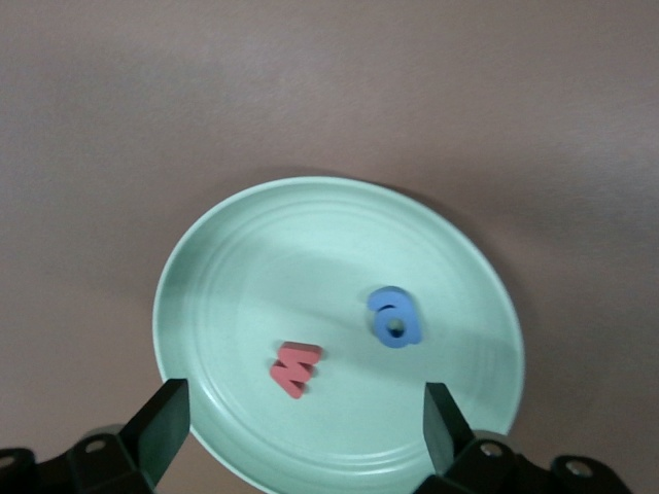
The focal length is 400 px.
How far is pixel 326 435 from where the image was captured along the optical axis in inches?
9.91

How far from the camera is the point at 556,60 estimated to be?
0.178 meters

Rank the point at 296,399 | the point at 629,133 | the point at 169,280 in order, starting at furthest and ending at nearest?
the point at 296,399 > the point at 169,280 > the point at 629,133

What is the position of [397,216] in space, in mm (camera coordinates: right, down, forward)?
(32, -17, 198)

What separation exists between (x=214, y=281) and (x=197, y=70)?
117 millimetres

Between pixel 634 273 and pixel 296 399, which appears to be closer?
pixel 634 273

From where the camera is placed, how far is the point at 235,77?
0.209 m

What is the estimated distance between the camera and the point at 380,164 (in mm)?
205

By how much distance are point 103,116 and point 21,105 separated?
5.6 cm

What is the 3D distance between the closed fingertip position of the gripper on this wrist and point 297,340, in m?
0.076

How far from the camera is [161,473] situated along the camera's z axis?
0.127m

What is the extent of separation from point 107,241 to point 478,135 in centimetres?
22.7

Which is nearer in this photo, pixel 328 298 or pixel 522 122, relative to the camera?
pixel 522 122

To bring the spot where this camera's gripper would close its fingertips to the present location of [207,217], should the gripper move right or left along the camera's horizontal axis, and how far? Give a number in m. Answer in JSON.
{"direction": "left", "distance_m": 0.053}

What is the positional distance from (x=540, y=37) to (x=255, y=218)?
160mm

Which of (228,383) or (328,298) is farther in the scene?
(228,383)

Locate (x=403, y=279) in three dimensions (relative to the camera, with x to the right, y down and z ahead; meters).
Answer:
(0.038, 0.015, 0.215)

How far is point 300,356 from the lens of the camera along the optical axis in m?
0.232

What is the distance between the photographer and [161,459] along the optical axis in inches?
4.97

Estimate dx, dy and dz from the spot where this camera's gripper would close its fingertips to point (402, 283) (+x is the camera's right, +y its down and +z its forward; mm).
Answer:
(48, -45, 51)

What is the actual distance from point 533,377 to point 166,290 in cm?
21.0

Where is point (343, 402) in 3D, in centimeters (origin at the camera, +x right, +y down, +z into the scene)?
(0.7, 9.3, 24.3)

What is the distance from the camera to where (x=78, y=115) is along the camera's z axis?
9.16 inches

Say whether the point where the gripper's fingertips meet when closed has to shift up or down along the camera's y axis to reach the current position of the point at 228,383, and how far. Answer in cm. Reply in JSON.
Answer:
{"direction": "down", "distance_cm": 2.2}

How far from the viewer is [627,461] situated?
0.221 metres

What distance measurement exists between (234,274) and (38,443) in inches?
9.43

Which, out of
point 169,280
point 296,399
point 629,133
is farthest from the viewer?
point 296,399
